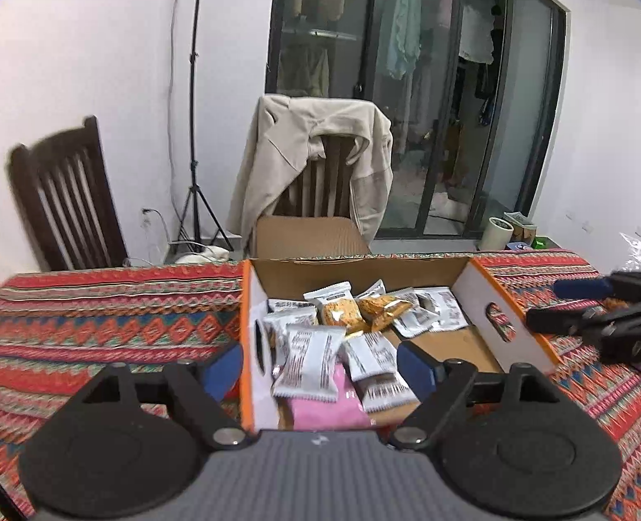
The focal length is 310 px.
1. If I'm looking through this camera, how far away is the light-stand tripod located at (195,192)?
Around 1.54 meters
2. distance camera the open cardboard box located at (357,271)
Around 0.41 meters
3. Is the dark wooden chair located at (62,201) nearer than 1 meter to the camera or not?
Yes
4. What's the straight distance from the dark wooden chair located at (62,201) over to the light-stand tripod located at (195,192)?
Around 1.01 meters
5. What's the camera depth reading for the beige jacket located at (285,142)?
Around 1.01 meters
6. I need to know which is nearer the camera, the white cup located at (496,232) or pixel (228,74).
Pixel (228,74)
